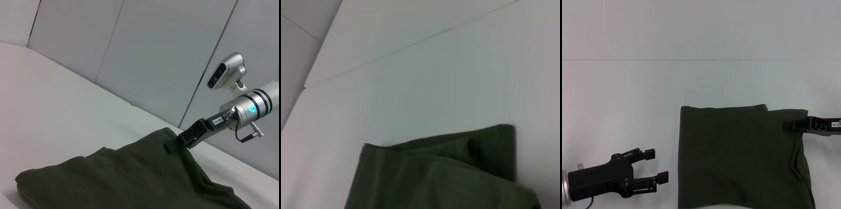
estimated depth of the stacked shirt layers at x=446, y=174	28.0 cm
camera-to-surface at x=431, y=62 distance	42.6 cm
front-most of the surface at x=459, y=162, the surface at x=304, y=161	the surface at x=459, y=162
